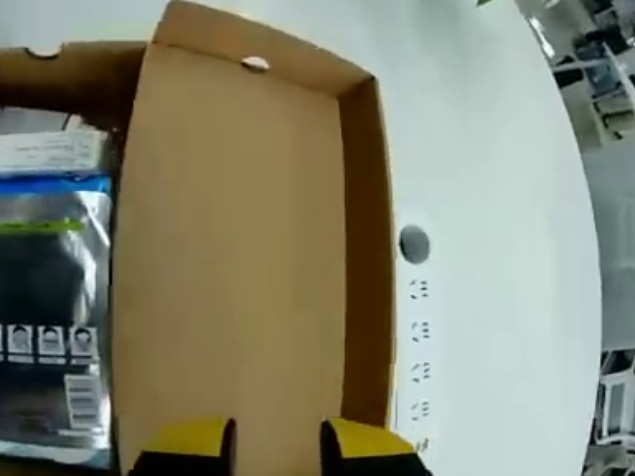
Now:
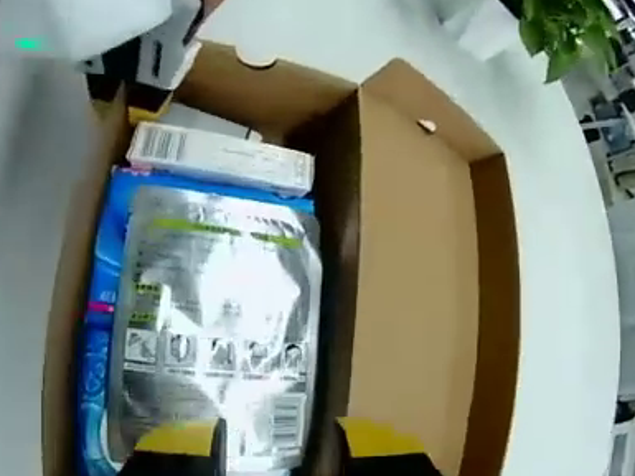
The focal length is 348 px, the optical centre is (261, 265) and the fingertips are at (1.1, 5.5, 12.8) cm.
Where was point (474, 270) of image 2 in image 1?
[340, 219]
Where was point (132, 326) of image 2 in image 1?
out of view
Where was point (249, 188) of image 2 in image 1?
[48, 178]
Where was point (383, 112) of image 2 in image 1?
[185, 63]
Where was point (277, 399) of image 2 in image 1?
[70, 382]
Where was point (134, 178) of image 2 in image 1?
out of view
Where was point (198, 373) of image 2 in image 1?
[5, 356]
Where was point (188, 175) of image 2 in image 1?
out of view
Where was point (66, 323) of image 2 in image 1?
out of view
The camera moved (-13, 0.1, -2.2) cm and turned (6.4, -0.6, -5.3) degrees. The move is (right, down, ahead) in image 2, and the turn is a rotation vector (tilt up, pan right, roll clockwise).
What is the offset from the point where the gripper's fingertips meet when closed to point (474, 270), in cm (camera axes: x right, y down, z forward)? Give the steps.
Match in image 1: (340, 219)
Lens distortion: too large to triangulate
Depth ≈ 26.2 cm
Right of the camera ≈ 18.4 cm
Down from the camera ≈ 0.5 cm
From the fingertips = (right, down, depth) - fingertips = (18.4, 0.5, 26.2) - (1.1, 5.5, 12.8) = (17.3, -5.0, 13.4) cm
Would the fingertips close on that exact spot? no
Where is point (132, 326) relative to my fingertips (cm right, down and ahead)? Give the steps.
Match in image 1: out of view, so can't triangulate
Depth ≈ 18.4 cm
Right of the camera ≈ -7.2 cm
Down from the camera ≈ 3.4 cm
From the fingertips = (right, down, depth) - fingertips = (-7.2, 3.4, 18.4) - (1.1, 5.5, 12.8) = (-8.3, -2.1, 5.6) cm
Would the fingertips close on that exact spot? no
